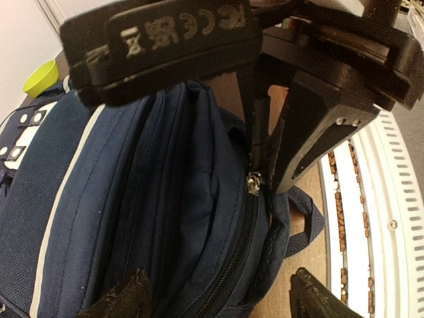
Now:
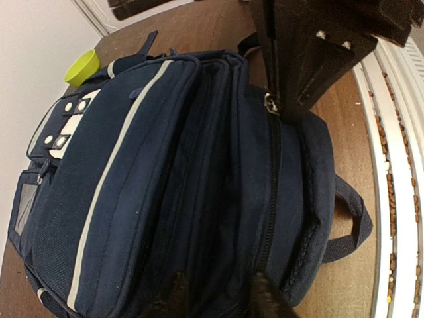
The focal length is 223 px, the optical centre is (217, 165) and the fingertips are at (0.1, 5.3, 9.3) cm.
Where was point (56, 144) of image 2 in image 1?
[11, 156]
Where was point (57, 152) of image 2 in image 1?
[12, 163]
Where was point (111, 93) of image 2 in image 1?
[67, 105]
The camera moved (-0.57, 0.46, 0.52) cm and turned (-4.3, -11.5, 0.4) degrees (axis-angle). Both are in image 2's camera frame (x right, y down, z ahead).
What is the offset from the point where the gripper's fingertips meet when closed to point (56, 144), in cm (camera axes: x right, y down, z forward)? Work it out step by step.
Match in image 1: (11, 156)
Lens distortion: too large to triangulate
Depth ≈ 23.0 cm
Right of the camera ≈ -20.3 cm
Down from the camera ≈ -2.6 cm
Offset = (right, down, depth) - fingertips = (-20.3, -2.6, 23.0) - (0.1, 5.3, 9.3) = (-20.4, -7.9, 13.7) cm
Is that point where the fingertips would close? no
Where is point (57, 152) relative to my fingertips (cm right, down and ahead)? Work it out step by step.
Match in image 1: (12, 163)
Lens distortion: too large to triangulate
Depth ≈ 22.1 cm
Right of the camera ≈ -19.3 cm
Down from the camera ≈ -1.6 cm
Offset = (right, down, depth) - fingertips = (-19.3, -1.6, 22.1) - (0.1, 5.3, 9.3) = (-19.4, -6.9, 12.8) cm
Is that point where the fingertips would close? no
